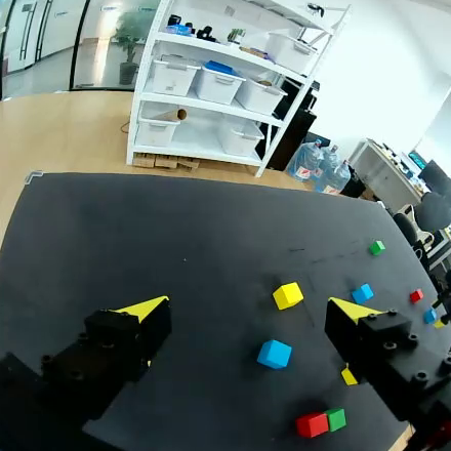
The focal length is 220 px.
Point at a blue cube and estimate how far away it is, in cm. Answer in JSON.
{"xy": [275, 353], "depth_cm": 23.1}
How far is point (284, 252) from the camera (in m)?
0.395
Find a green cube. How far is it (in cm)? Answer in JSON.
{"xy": [377, 247], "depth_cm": 51.6}
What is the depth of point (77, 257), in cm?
22.2
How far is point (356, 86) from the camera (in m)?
1.820
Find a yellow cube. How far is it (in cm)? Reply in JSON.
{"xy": [289, 294], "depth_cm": 30.2}
